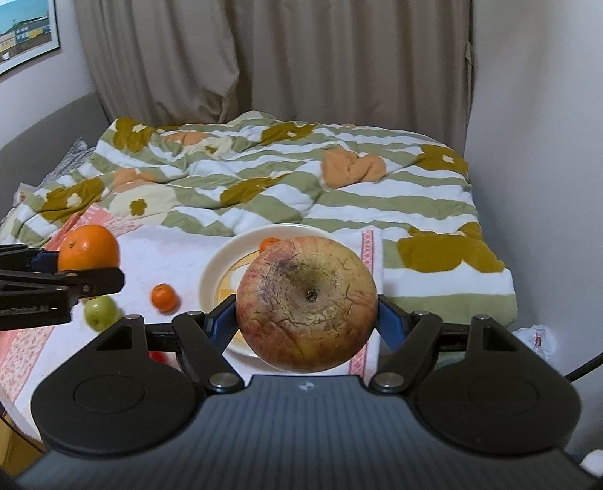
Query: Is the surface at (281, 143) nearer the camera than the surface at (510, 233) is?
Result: No.
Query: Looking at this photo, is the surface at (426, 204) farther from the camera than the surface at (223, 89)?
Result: No.
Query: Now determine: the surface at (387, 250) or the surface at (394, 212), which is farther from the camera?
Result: That's the surface at (394, 212).
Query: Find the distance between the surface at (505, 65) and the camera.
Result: Looks like 64.4 cm.
